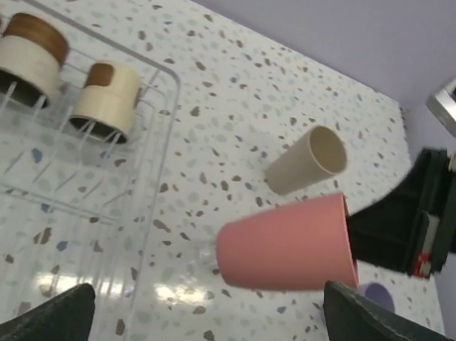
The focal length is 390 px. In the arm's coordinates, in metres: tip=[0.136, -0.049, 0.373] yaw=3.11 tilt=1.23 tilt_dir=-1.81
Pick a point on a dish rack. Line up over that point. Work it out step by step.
Dish rack: pixel (40, 209)
Spot straight below the gripper: (60, 331)
Error right in the image ≈ -0.043 m
Error up in the image ≈ 0.145 m
Image right, in the arm's axes = (cos(yaw), sin(yaw)) = (cos(3.11), sin(3.11)) = (-1.000, 0.032)
Image up, in the arm's axes = (-sin(yaw), cos(yaw)) = (-0.032, -1.000)
Move = error right × image right + error up × image up = -0.043 × (-1.000, 0.032) + 0.145 × (-0.032, -1.000) = (0.038, -0.146) m
Goal = tip + move = (0.136, -0.049) + (0.038, -0.146) = (0.174, -0.195) m
Length of the move = √(0.038² + (-0.146)²) = 0.151 m
Lined up before the move (within 0.02 m)? 0.151 ≥ 0.02, so no
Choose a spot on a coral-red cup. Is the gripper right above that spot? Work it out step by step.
Coral-red cup: pixel (294, 246)
Spot straight below the gripper: (60, 331)
Error right in the image ≈ 0.114 m
Error up in the image ≈ 0.051 m
Image right, in the arm's axes = (cos(yaw), sin(yaw)) = (cos(3.11), sin(3.11)) = (-1.000, 0.032)
Image up, in the arm's axes = (-sin(yaw), cos(yaw)) = (-0.032, -1.000)
Move = error right × image right + error up × image up = 0.114 × (-1.000, 0.032) + 0.051 × (-0.032, -1.000) = (-0.116, -0.047) m
Goal = tip + move = (0.136, -0.049) + (-0.116, -0.047) = (0.020, -0.096) m
Length of the move = √((-0.116)² + (-0.047)²) = 0.125 m
Lined up (within 0.02 m)? 0.125 ≥ 0.02, so no
